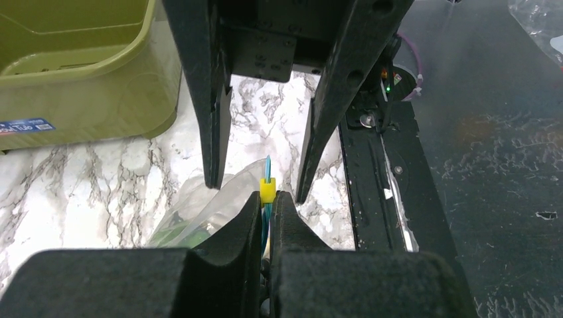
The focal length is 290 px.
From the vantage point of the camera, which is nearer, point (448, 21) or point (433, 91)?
point (433, 91)

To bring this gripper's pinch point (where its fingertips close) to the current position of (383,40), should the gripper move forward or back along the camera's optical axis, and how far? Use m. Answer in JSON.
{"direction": "back", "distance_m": 0.033}

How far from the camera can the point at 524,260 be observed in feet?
1.16

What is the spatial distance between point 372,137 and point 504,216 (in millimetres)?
206

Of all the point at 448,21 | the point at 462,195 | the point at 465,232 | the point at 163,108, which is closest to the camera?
the point at 465,232

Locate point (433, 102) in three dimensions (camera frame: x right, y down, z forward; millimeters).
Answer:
(256, -104, 492)

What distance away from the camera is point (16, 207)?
426mm

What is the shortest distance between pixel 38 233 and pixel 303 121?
16.69 inches

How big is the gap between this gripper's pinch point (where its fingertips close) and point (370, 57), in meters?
0.08

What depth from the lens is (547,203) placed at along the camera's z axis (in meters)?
0.39

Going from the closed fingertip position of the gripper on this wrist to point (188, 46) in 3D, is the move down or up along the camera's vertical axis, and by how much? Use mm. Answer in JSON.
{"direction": "up", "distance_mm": 69}

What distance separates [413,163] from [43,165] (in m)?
0.58

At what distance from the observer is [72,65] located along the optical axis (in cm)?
55.7

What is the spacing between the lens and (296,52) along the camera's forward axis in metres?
0.17

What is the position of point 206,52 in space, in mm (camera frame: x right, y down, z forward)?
(-34, -48, 126)

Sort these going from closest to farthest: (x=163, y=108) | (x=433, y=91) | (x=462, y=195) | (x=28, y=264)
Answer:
(x=28, y=264) < (x=462, y=195) < (x=163, y=108) < (x=433, y=91)

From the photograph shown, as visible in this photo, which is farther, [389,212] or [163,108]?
[163,108]

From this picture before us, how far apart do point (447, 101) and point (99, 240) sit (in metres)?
0.58

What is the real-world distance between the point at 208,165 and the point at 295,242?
0.306 feet

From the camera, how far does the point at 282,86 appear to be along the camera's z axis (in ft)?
1.74

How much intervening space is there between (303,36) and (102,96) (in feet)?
1.10

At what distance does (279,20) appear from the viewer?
0.14 m

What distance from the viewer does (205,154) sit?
0.16 metres

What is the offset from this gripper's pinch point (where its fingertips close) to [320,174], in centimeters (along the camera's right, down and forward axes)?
(6.1, -0.1, 28.2)

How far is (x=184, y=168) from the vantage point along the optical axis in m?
0.45

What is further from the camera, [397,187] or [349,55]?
[397,187]

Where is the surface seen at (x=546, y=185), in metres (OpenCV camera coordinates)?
(0.371, 0.032, 0.403)
